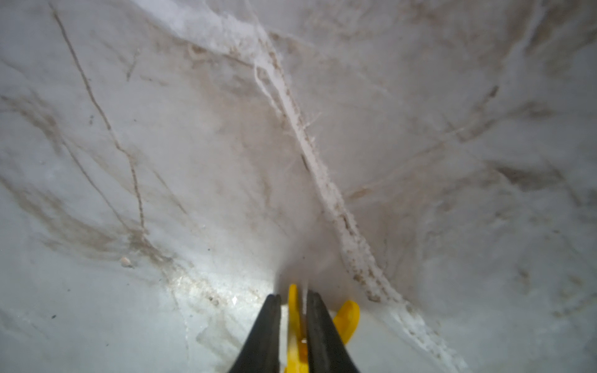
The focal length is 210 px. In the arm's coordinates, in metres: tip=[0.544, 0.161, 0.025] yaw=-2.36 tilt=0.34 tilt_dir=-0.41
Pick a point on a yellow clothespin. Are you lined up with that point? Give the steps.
Yellow clothespin: at (347, 315)
Where the gripper would land: (295, 305)
Gap right in the picture ~ 0.023 m
Gap up in the picture ~ -0.002 m
Picture right, in the arm's axes = (cos(yaw), sin(yaw)) = (cos(-2.36), sin(-2.36)) = (-0.710, -0.704)
Picture up, in the arm's axes = (-sin(yaw), cos(yaw)) = (0.704, -0.710)
Move = gap right * picture right + gap up * picture up = 0.023 * (-0.710, -0.704) + (-0.002) * (0.704, -0.710) = (-0.018, -0.015) m
Goal = tip + move = (0.544, 0.161) + (-0.018, -0.015) = (0.526, 0.146) m
Length of the move = sqrt((-0.018)**2 + (-0.015)**2) = 0.023 m
Lined up (within 0.02 m)? 0.023 >= 0.02, so no
